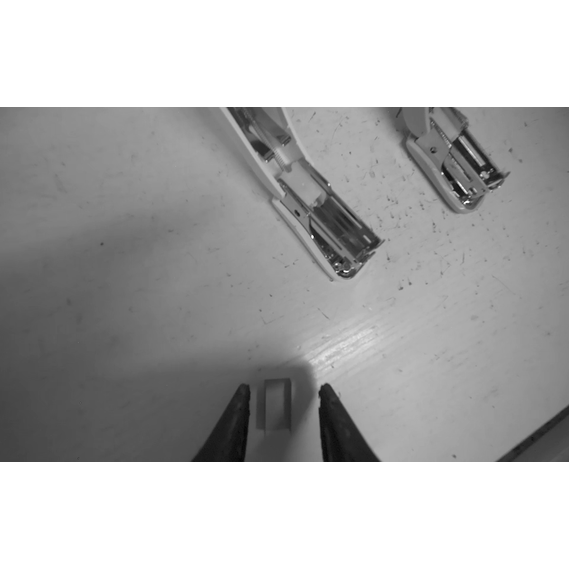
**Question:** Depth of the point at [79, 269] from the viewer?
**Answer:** 0.09 m

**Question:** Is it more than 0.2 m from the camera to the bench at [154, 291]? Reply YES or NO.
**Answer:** NO

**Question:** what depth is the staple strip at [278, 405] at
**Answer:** 0.10 m

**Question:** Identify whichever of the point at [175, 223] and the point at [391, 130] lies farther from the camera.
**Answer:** the point at [391, 130]

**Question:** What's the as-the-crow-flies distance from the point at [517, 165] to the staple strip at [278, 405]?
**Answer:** 0.21 m

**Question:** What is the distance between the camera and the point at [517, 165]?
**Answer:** 0.14 m

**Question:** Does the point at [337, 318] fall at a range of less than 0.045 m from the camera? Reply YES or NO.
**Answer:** NO

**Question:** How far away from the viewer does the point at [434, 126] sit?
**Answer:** 0.11 m

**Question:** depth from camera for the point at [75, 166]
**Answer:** 0.09 m

